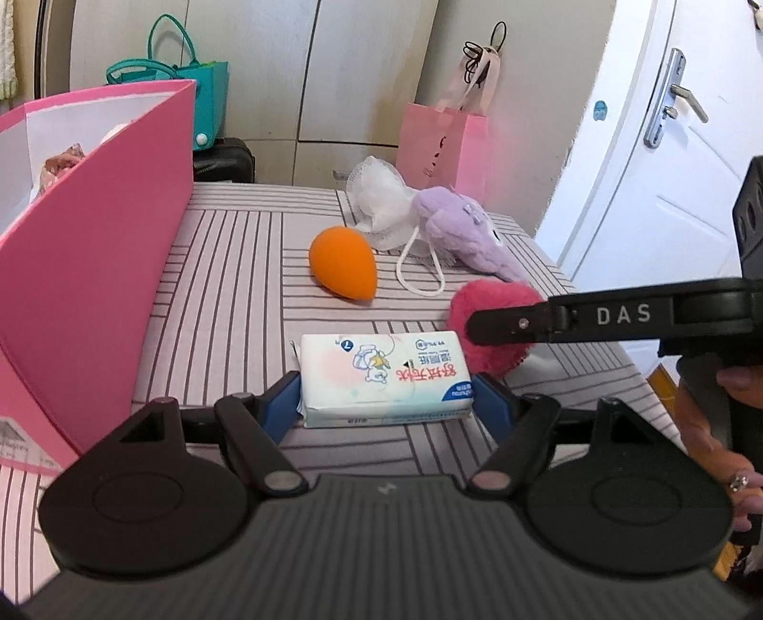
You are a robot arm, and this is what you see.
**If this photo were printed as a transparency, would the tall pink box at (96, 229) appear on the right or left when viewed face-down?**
Right

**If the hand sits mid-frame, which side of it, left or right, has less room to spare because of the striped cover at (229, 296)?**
Left

